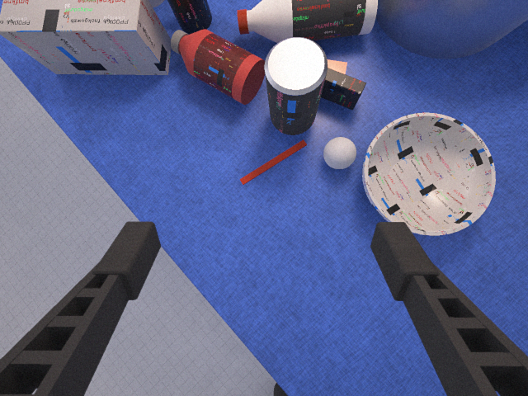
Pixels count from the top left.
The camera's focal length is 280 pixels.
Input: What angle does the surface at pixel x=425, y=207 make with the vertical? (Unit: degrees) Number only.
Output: 64
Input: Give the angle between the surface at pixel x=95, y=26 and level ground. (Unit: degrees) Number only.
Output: 2
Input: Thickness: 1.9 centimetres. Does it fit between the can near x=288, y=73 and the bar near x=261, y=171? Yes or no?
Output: No.
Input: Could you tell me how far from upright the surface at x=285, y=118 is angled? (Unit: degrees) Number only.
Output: 0
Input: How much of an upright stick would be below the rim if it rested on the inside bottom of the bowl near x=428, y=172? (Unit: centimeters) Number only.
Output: 4.8
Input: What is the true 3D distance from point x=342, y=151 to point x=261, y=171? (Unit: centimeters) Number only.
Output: 11.5
